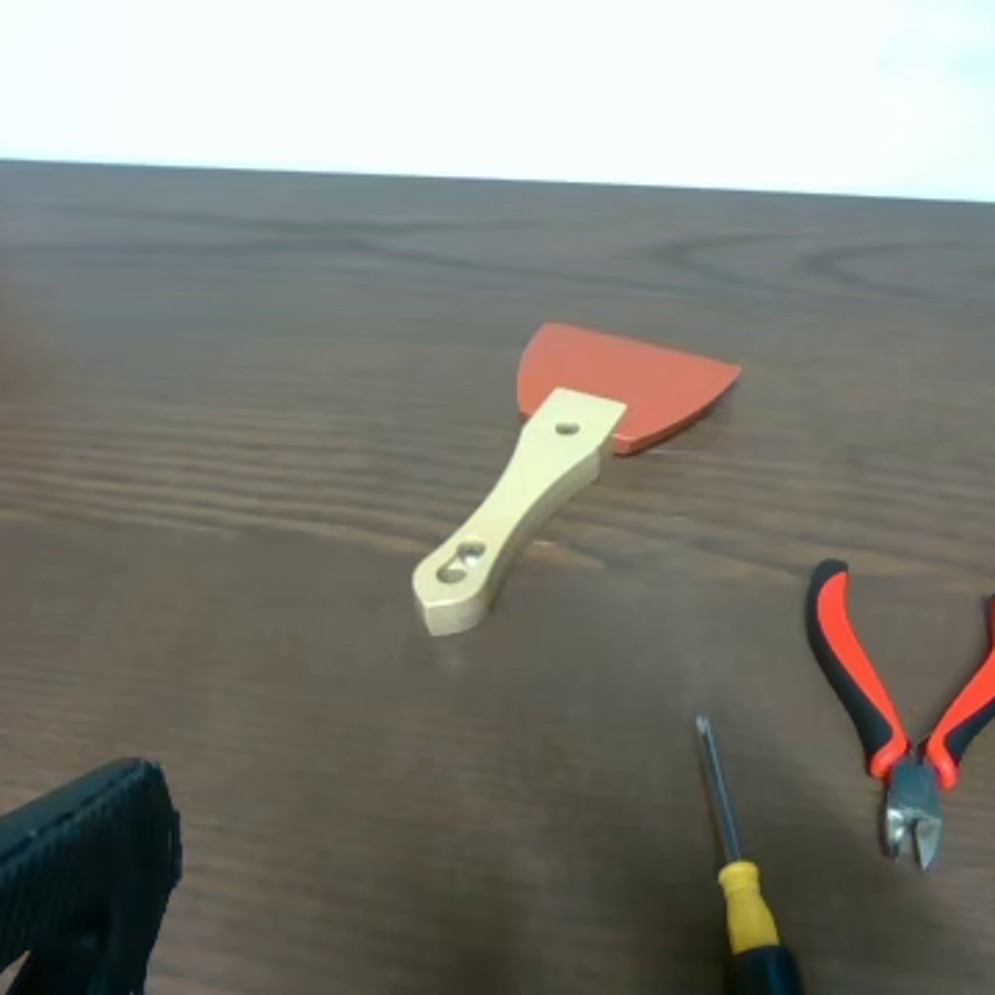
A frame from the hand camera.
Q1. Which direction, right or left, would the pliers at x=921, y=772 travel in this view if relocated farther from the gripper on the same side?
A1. right

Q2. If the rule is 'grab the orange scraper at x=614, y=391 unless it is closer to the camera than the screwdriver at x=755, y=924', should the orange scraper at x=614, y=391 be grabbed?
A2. yes

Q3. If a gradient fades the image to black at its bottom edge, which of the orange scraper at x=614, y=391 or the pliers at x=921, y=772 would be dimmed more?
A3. the pliers

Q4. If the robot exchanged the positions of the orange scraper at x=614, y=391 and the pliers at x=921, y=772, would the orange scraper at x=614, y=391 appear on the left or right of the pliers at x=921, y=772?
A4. right

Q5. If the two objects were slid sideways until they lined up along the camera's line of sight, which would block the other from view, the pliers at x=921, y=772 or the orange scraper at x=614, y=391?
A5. the pliers

